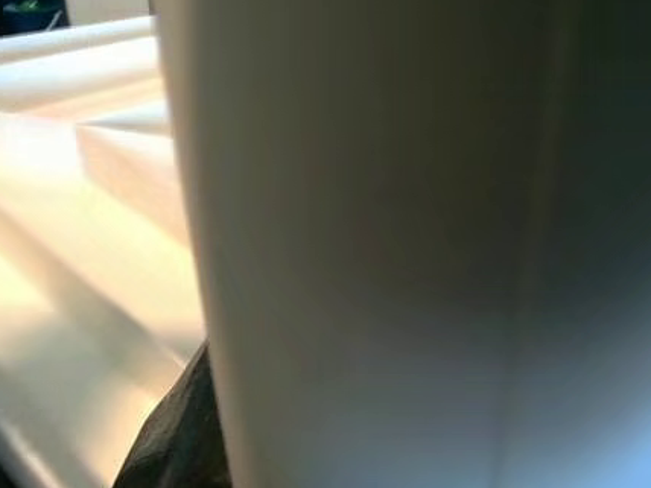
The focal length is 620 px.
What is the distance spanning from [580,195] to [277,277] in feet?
0.088

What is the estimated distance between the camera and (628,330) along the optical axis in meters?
0.050

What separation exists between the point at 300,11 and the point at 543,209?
0.080 feet

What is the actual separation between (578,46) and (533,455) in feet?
0.118

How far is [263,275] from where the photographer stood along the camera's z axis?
0.187ft

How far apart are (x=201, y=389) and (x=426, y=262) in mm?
32

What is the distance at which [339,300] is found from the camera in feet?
0.178

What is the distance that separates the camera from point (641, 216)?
4.7 cm

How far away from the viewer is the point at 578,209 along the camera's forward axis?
0.153 ft

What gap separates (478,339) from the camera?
52 mm

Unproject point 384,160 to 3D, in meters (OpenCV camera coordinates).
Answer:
(0.005, -0.007, 0.048)

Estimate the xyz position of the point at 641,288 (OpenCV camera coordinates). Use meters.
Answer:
(0.026, 0.004, 0.049)

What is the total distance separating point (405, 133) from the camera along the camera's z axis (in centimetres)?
4.7

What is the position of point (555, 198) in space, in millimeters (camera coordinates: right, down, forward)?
(18, -4, 46)

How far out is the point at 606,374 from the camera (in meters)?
0.052

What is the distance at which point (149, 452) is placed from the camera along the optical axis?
0.064 meters

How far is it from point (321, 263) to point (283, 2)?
2.2cm
